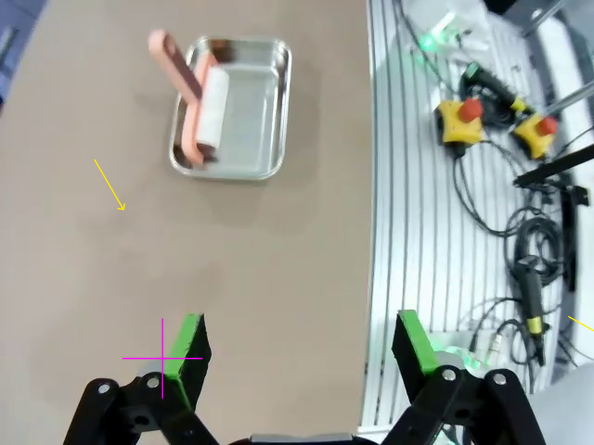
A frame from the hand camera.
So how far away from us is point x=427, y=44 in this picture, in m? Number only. 0.631
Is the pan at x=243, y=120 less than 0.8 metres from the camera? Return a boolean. true
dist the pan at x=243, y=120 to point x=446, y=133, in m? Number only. 0.383
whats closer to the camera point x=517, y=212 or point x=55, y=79 point x=55, y=79
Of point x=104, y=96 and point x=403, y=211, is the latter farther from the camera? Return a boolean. true
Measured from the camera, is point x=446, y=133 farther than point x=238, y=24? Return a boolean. true
